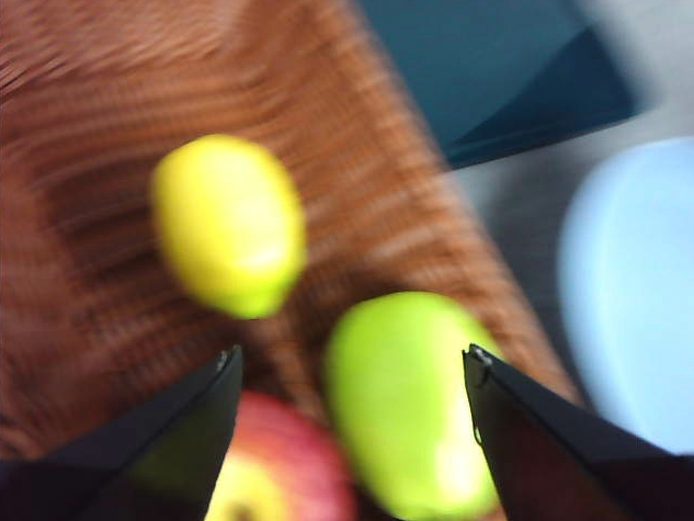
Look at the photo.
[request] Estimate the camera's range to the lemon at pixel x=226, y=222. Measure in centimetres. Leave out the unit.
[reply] 19
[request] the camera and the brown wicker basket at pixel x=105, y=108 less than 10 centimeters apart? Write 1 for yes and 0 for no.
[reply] 0
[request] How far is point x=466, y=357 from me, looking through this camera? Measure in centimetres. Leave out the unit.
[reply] 14
